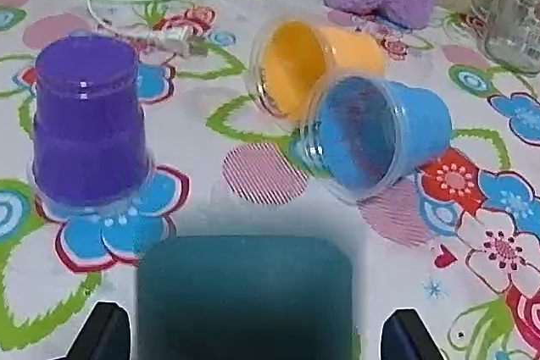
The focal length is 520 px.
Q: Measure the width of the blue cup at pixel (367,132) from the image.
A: Looks like 91 mm.
